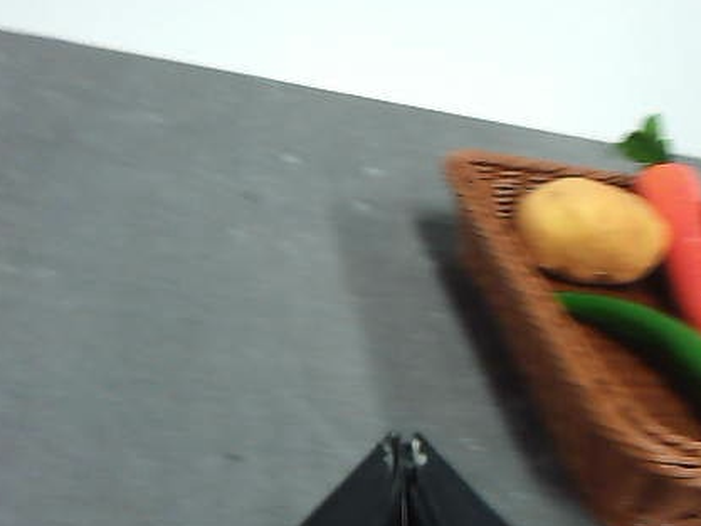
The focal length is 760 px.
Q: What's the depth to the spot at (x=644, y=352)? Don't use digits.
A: three hundred ninety-six millimetres
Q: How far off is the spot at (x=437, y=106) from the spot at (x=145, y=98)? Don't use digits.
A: two hundred ninety-seven millimetres
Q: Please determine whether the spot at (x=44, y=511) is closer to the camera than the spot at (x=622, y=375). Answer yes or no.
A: yes
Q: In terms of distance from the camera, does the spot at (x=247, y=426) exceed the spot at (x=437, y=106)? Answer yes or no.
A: no
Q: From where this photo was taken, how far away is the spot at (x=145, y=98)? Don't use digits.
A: six hundred twenty-four millimetres
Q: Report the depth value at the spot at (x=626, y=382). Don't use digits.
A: three hundred eighty-three millimetres
